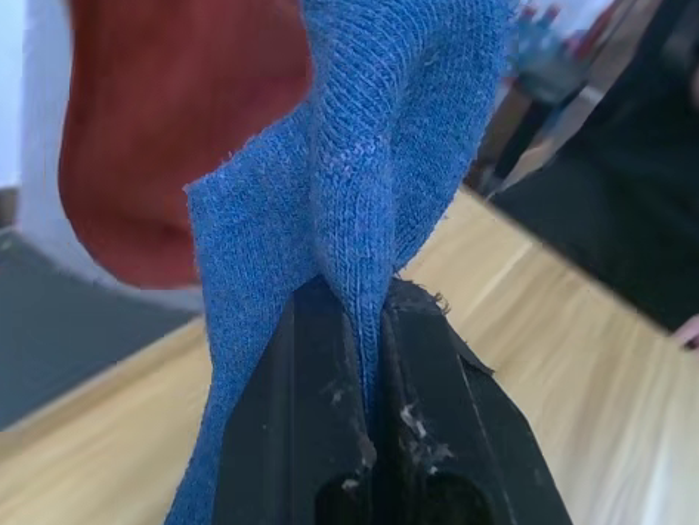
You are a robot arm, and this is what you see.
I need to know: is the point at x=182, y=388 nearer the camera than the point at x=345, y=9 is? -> no
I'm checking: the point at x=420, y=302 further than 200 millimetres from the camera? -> no
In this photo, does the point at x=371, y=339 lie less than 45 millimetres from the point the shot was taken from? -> no
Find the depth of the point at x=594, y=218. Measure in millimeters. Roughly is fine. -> 936 millimetres
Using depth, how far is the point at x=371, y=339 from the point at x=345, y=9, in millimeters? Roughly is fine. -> 43 millimetres
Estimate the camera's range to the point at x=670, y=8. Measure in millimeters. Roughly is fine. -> 951 millimetres
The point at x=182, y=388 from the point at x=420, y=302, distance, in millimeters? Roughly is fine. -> 202 millimetres
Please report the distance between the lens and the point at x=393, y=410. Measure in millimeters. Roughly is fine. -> 65 millimetres
